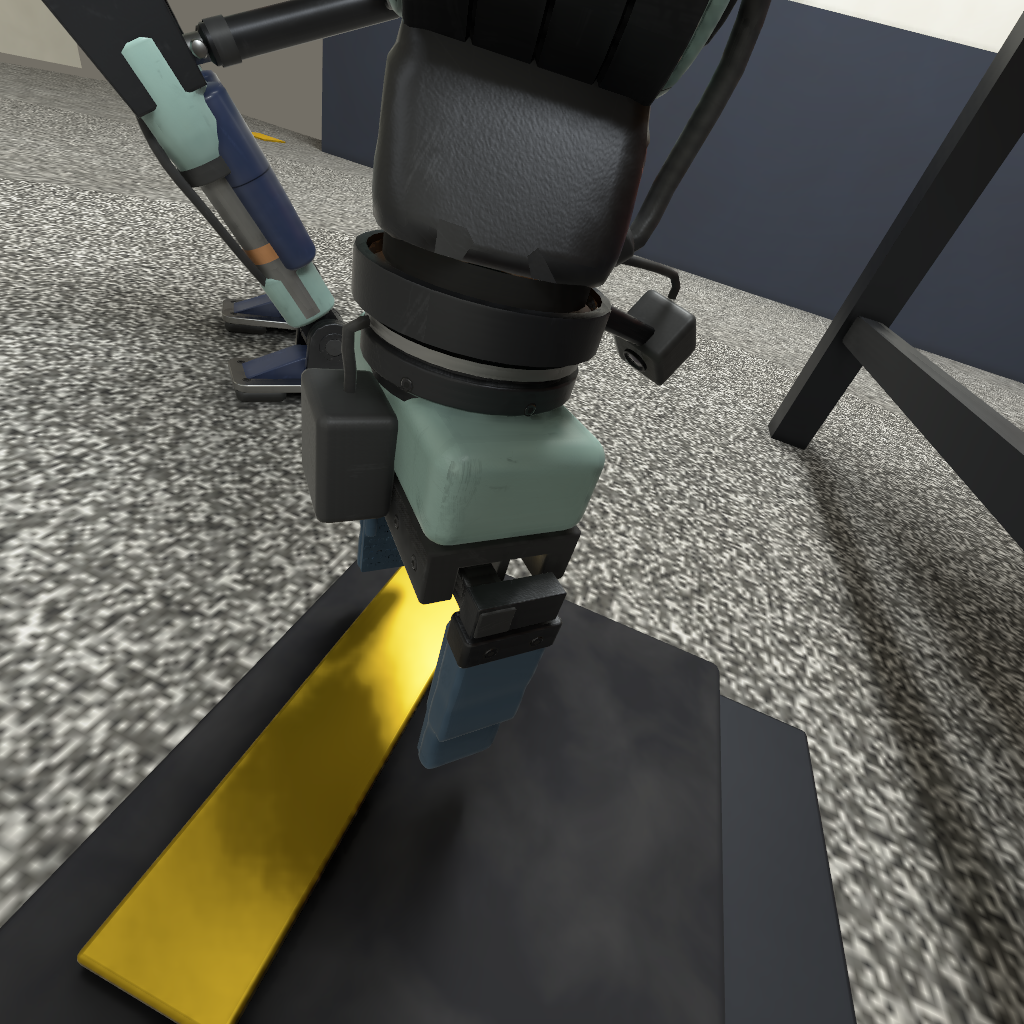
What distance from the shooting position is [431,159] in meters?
0.102

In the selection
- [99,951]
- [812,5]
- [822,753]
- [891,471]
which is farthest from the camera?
[812,5]

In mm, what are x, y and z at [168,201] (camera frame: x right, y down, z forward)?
(-784, -708, 1140)

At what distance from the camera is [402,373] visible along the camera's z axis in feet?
0.407

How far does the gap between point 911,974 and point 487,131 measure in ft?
1.454

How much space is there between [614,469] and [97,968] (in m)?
0.601

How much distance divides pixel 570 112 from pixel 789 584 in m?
0.554

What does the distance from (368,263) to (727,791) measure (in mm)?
334

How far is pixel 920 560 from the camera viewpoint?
2.171ft

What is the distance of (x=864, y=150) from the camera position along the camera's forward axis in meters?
1.901

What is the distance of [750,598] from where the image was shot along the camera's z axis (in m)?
0.510

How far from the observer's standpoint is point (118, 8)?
351mm

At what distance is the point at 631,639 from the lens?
0.303m

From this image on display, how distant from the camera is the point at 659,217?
0.426 ft

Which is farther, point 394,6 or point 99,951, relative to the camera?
point 99,951

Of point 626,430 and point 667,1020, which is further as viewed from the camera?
point 626,430

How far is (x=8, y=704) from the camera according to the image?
0.906ft

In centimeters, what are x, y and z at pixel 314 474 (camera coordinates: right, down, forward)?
(-5.5, -1.0, 13.9)

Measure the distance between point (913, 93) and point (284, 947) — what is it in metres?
2.756

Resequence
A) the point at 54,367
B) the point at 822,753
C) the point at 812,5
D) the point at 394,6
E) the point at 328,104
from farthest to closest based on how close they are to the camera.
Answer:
the point at 328,104 → the point at 812,5 → the point at 54,367 → the point at 822,753 → the point at 394,6

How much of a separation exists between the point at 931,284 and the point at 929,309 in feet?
0.325

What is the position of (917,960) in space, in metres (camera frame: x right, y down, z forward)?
(0.232, 0.256, 0.285)

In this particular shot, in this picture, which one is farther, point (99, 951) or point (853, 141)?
point (853, 141)
